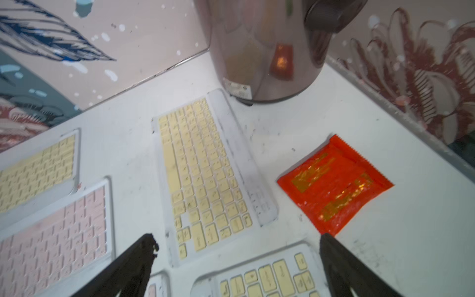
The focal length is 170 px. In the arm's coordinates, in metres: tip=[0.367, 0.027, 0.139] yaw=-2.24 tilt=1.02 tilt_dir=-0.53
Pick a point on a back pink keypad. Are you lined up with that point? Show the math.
Back pink keypad: at (60, 244)
Where the gripper would land if lowered straight down: (259, 248)
Gap right in the image ≈ -0.296 m
Gap up in the image ≈ 0.002 m
Image right, in the arm's axes = (cos(yaw), sin(yaw)) = (cos(-2.24), sin(-2.24)) = (-0.620, -0.784)
Image up, in the arm's axes = (-sin(yaw), cos(yaw)) = (0.784, -0.620)
Move = gap right × image right + gap up × image up = -0.296 × (-0.620, -0.784) + 0.002 × (0.784, -0.620) = (0.185, 0.231) m
New position = tip + move = (0.367, 0.027) + (0.185, 0.231) = (0.552, 0.258) m
Length of the move = √(0.185² + 0.231²) = 0.296 m
Lined up (within 0.02 m)? 0.296 ≥ 0.02, so no
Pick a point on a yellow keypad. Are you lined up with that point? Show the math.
Yellow keypad: at (203, 184)
Where the gripper would land if lowered straight down: (259, 248)
Gap right in the image ≈ -0.078 m
Gap up in the image ≈ 0.078 m
Image right, in the arm's axes = (cos(yaw), sin(yaw)) = (cos(-2.24), sin(-2.24)) = (-0.620, -0.784)
Image up, in the arm's axes = (-sin(yaw), cos(yaw)) = (0.784, -0.620)
Move = gap right × image right + gap up × image up = -0.078 × (-0.620, -0.784) + 0.078 × (0.784, -0.620) = (0.110, 0.013) m
New position = tip + move = (0.367, 0.027) + (0.110, 0.013) = (0.477, 0.040) m
Length of the move = √(0.110² + 0.013²) = 0.111 m
Lined up (within 0.02 m)? 0.111 ≥ 0.02, so no
